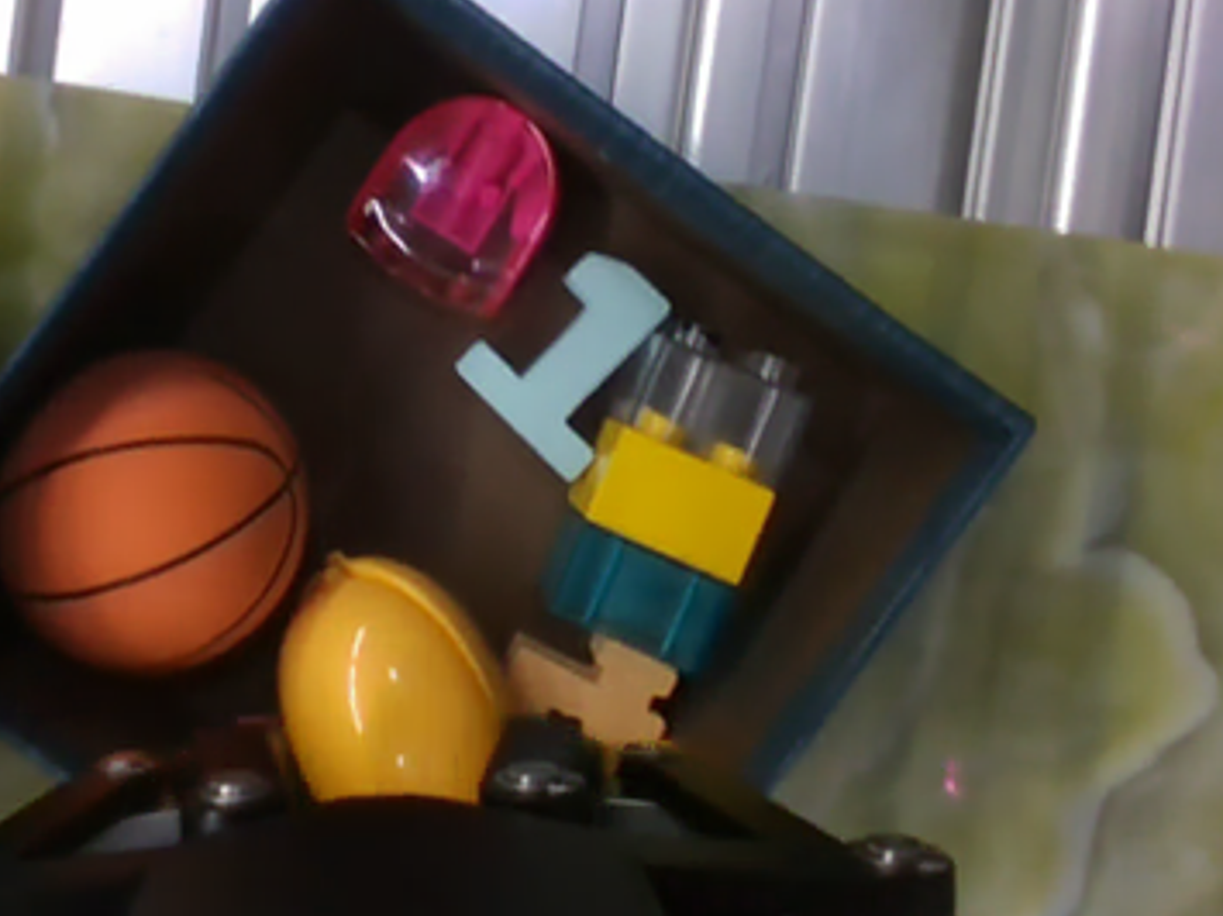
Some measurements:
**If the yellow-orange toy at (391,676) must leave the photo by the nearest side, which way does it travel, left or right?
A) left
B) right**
A

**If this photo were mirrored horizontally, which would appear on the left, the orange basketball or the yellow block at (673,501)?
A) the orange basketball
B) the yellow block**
B

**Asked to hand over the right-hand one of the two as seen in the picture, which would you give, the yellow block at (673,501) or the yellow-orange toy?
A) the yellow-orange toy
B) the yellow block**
B

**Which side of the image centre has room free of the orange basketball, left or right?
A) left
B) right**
B

